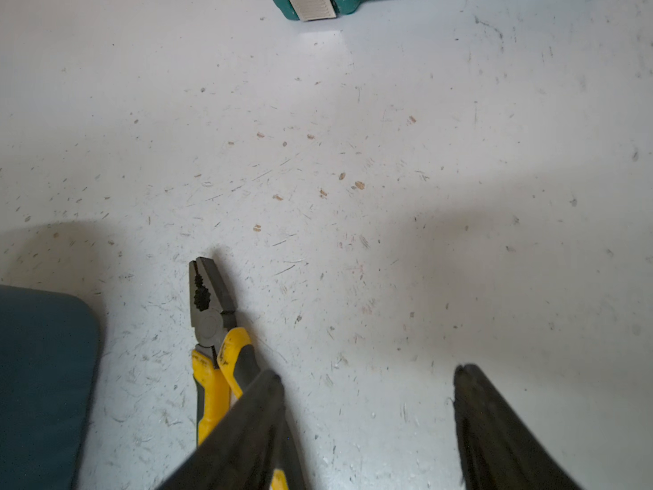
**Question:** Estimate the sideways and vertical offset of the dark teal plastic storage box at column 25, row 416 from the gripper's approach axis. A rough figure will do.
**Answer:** 19 cm left; 8 cm down

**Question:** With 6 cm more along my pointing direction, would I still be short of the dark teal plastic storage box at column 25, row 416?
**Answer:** No

